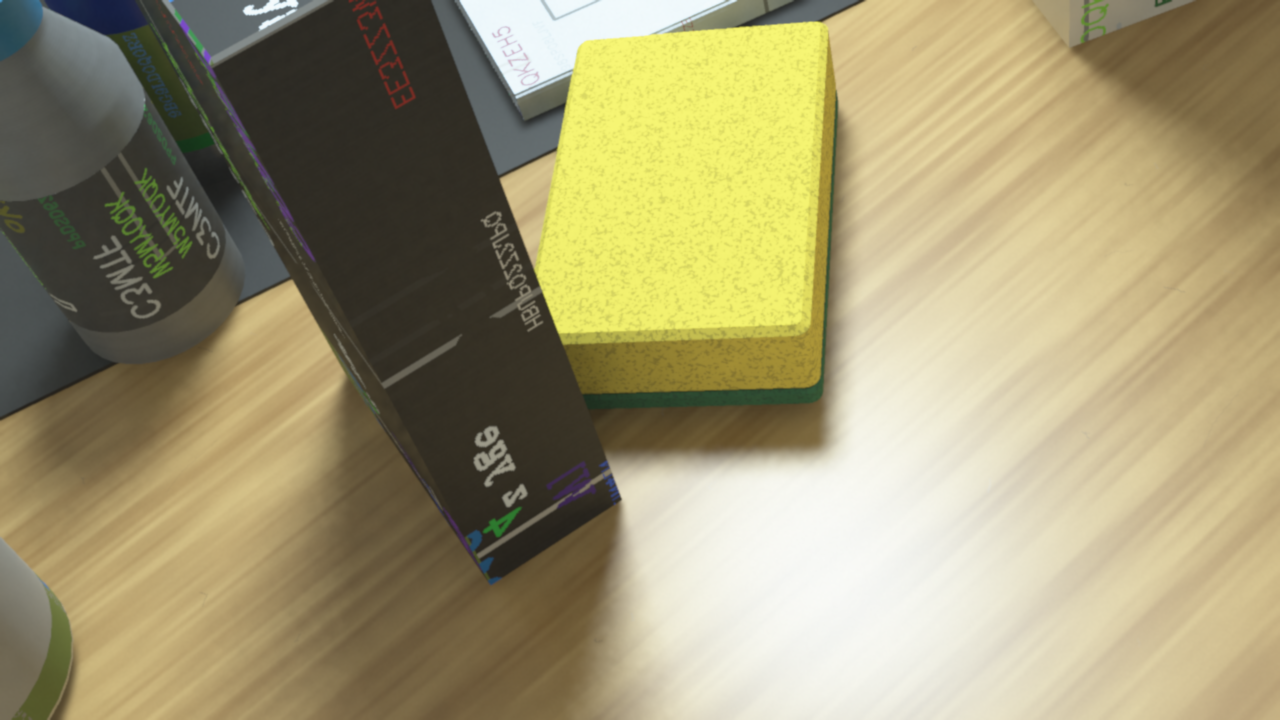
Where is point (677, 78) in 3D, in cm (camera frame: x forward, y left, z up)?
(45.8, -1.0, 7.9)

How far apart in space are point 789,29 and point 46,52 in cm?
19.8

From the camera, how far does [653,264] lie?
0.418 metres

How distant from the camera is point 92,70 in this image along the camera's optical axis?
1.371 feet

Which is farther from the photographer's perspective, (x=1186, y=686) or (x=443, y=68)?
(x=1186, y=686)

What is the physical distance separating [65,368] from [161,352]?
0.105ft

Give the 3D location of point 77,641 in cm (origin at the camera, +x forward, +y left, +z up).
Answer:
(42.2, 14.5, -7.2)

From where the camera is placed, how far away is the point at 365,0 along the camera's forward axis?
0.280 m

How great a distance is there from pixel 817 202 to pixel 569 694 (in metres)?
0.139

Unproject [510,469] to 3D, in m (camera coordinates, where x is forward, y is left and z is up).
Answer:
(0.382, 0.030, -0.026)

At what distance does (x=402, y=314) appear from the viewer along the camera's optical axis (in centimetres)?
33.2

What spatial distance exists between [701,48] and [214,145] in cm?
15.6

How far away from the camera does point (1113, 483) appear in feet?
1.279

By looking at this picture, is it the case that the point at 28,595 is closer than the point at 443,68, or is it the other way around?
the point at 443,68

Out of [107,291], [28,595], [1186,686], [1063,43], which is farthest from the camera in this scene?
[1063,43]

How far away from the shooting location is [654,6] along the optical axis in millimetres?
511

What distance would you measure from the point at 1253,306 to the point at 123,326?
0.304 metres

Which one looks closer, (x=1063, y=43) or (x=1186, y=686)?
(x=1186, y=686)

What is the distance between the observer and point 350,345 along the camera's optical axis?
0.363 metres

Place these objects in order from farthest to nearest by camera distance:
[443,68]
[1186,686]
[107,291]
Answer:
[107,291], [1186,686], [443,68]

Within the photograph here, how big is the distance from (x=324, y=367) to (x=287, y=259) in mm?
73

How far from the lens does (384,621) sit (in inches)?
16.03

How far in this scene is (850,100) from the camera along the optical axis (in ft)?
1.594
